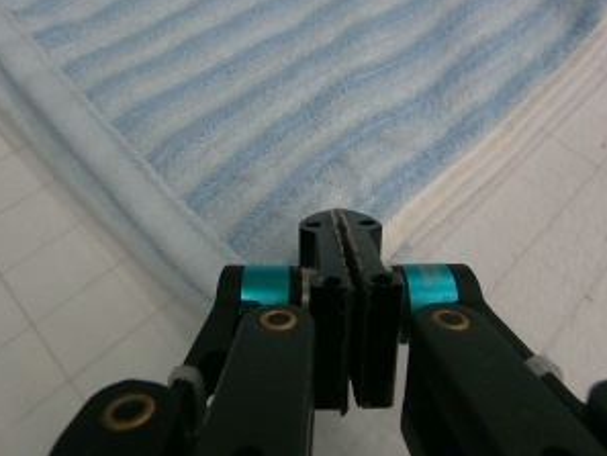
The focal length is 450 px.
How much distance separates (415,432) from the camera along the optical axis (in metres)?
0.07

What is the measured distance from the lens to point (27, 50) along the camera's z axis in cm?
16.9

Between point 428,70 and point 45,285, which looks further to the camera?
point 428,70

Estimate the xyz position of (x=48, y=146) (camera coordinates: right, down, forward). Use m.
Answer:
(-0.086, -0.027, 0.146)

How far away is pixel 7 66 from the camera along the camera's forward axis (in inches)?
6.45

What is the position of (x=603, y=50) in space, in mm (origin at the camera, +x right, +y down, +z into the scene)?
(124, -74, 187)

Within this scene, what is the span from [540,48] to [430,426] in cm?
17.4

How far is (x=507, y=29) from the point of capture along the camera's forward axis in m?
0.19

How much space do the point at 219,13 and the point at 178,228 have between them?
0.341ft

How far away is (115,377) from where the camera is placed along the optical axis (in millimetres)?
110

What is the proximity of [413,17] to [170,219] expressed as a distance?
0.447 ft

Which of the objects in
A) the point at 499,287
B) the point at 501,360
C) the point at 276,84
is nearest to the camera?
the point at 501,360

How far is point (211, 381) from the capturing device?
7.0cm

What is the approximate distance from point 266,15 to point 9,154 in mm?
113

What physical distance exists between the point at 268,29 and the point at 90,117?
79 millimetres

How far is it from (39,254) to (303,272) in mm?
86

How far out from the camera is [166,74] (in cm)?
16.5

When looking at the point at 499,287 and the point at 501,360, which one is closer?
the point at 501,360

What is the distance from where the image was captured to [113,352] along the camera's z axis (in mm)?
113

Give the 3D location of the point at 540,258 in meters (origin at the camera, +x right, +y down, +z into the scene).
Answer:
(0.071, 0.009, 0.135)

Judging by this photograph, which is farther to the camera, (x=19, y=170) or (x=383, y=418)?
(x=19, y=170)

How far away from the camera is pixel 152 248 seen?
5.08 inches

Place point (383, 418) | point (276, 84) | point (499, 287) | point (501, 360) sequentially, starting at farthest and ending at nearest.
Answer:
point (276, 84)
point (499, 287)
point (383, 418)
point (501, 360)
